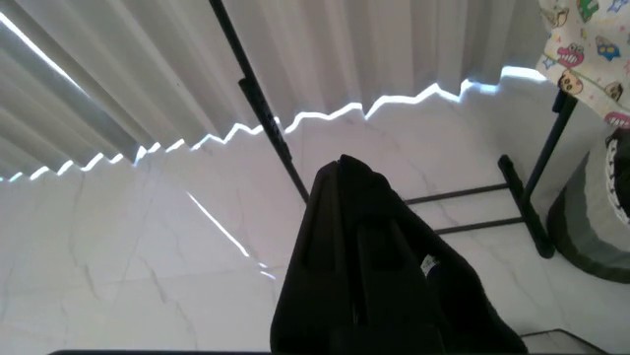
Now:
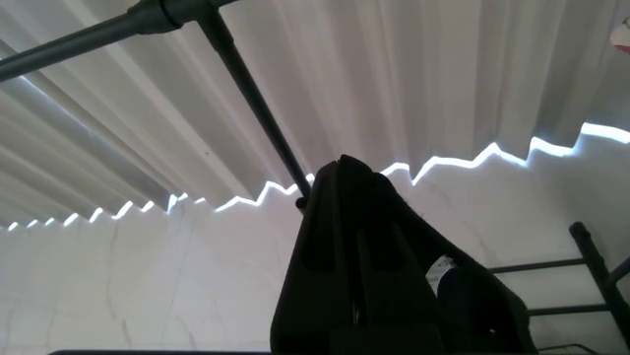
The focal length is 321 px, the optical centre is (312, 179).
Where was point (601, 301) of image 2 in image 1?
[518, 214]
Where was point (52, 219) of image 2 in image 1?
[20, 173]
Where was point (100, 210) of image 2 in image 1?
[71, 162]
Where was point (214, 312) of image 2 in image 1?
[177, 245]
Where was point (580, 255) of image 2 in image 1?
[504, 181]
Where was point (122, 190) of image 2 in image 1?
[93, 141]
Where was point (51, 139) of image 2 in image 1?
[18, 76]
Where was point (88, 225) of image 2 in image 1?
[55, 178]
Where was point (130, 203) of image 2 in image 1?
[100, 155]
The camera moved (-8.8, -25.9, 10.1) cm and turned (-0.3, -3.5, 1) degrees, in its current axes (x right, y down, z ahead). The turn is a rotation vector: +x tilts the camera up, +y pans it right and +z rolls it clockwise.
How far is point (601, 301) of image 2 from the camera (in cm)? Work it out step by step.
In image 1: (518, 214)
Lens distortion: small
Corrected for the turn = (518, 214) rotated by (0.3, 3.5, -1) degrees = (547, 210)
Disparity in y = 210 - 301 = -91 px
Pixels from centre = 210 - 179 = 31 px
Depth = (focal length · move down - pixels from centre · move ahead) / disparity = (321 · (-25.9) - 31 · 10.1) / (-91) = (-8313.9 - 313.1) / (-91) = -8627 / (-91) = 94.8 cm
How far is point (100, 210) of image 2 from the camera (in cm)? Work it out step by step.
In image 1: (71, 162)
Lens distortion: small
Corrected for the turn = (71, 162) rotated by (0.3, 3.5, -1) degrees = (100, 165)
Disparity in y = 165 - 210 = -45 px
Pixels from centre = 165 - 179 = -14 px
Depth = (focal length · move down - pixels from centre · move ahead) / disparity = (321 · (-25.9) - (-14) · 10.1) / (-45) = (-8313.9 - (-141.4)) / (-45) = -8172.5 / (-45) = 181.6 cm
